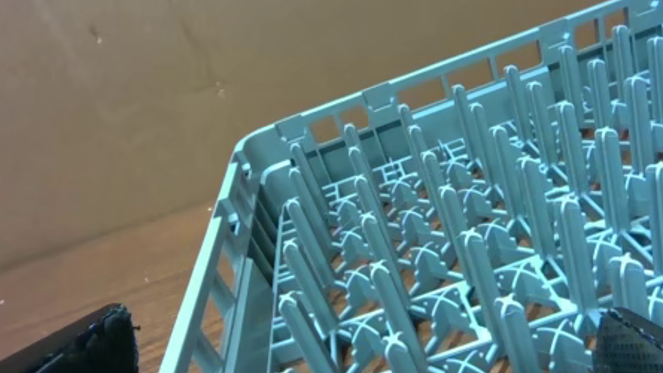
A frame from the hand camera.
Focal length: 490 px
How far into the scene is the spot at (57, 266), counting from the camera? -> Looks like 67 cm.
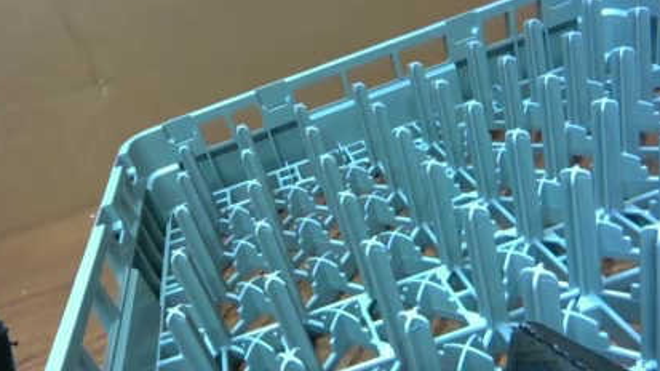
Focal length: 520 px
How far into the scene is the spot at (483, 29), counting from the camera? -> Looks like 49 cm.
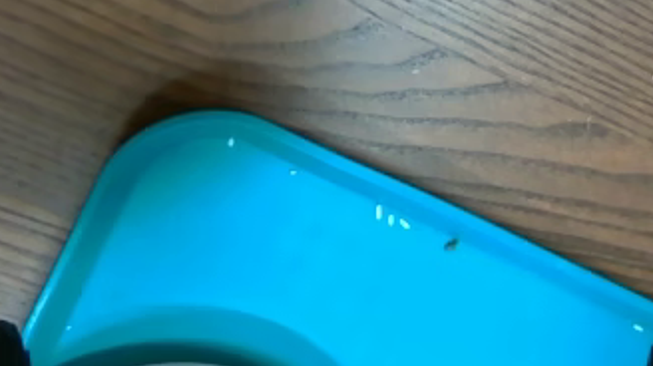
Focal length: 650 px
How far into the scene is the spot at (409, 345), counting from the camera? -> Looks like 30 cm.
